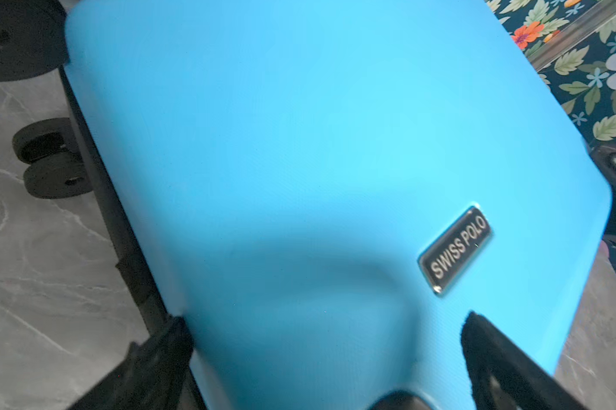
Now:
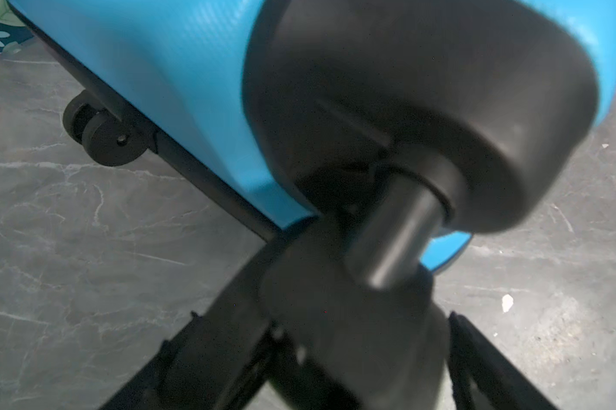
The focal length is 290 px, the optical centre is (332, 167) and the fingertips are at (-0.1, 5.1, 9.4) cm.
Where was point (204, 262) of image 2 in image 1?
[91, 354]
